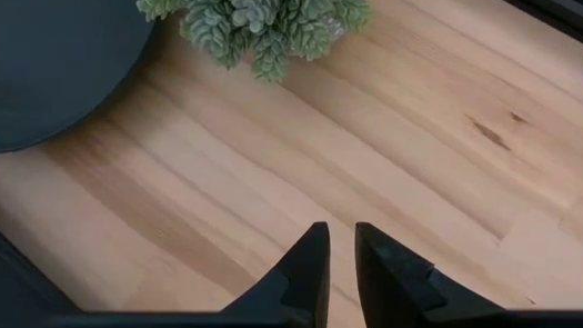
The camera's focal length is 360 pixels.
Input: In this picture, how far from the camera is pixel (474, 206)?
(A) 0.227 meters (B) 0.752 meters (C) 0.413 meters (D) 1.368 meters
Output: A
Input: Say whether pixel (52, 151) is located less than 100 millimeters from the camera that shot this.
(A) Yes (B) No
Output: B
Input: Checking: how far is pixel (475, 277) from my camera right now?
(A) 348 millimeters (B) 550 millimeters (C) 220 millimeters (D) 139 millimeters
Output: C
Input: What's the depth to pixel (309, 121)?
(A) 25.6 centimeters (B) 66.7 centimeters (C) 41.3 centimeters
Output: A
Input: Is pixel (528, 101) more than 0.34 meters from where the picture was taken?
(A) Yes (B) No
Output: B
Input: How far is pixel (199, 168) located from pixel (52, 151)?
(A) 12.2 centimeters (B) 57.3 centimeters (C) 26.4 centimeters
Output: A
